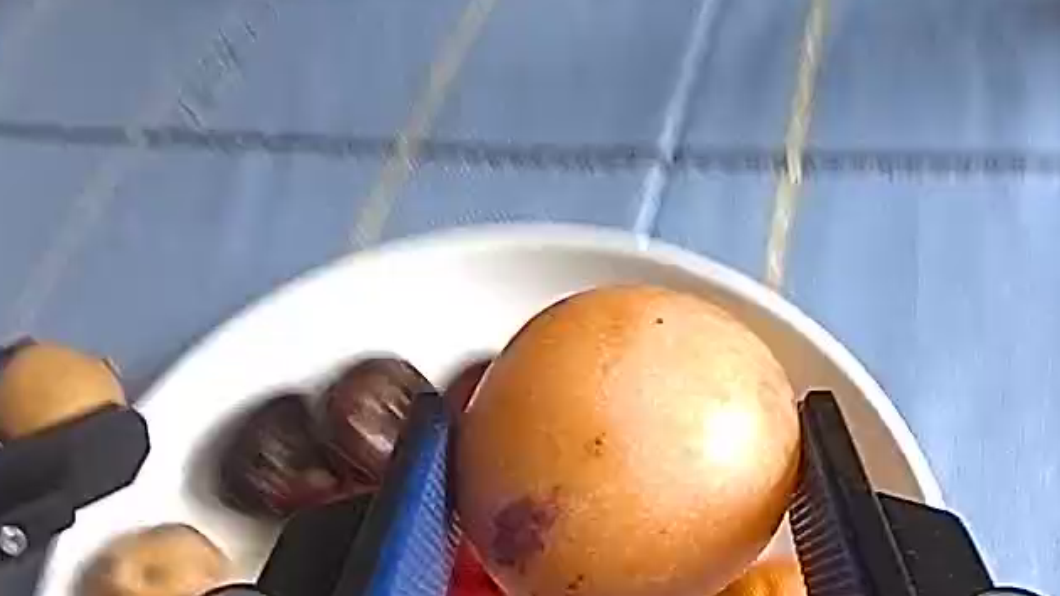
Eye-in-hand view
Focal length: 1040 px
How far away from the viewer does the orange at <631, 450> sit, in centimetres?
10.5 cm
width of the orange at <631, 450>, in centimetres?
4.0 cm
